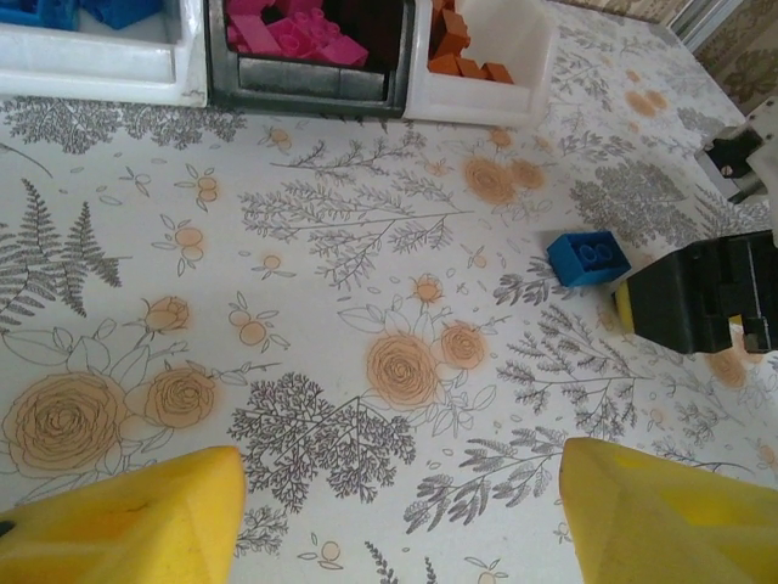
the black plastic bin at [255, 82] axial distance ahead of gripper	215 millimeters
Fingers up or down in cam image for the black plastic bin at [255, 82]	up
forward distance from the gripper tips along the gripper's axis to the white bin at [514, 33]	346 millimeters
remaining fingertip advance to the orange brick at [495, 72]	332 millimeters
jaw tips to the blue brick at [585, 258] forward along the gripper's axis	223 millimeters
TCP correction for the orange brick at [495, 72]	76 millimeters right, 66 millimeters up
the black plastic bin at [255, 82] side relative to gripper (left/right)	left
lateral gap from the fingertips to the blue brick at [585, 258]	125 millimeters right
